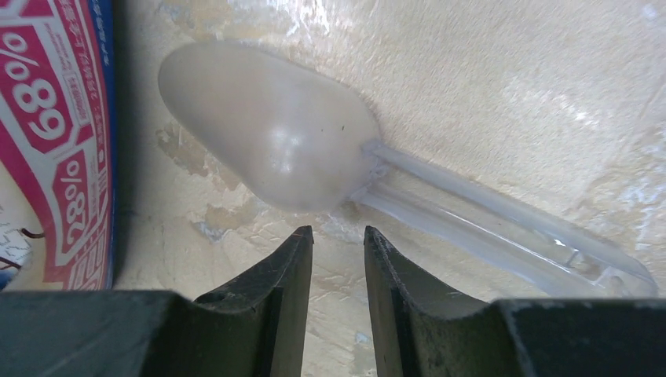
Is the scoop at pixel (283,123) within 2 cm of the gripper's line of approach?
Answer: no
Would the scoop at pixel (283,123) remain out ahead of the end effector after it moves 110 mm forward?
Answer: no
